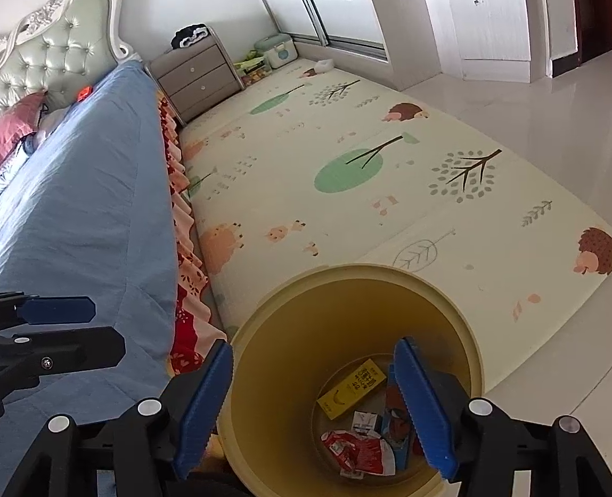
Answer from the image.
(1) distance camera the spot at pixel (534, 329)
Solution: I'd say 47.4 cm.
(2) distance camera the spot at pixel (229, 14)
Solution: I'd say 169.5 cm.
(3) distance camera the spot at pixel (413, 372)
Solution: I'd say 9.6 cm.
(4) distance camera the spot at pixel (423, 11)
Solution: I'd say 93.4 cm.
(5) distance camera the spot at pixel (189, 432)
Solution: I'd say 7.1 cm.
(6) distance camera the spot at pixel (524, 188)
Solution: I'd say 65.7 cm.
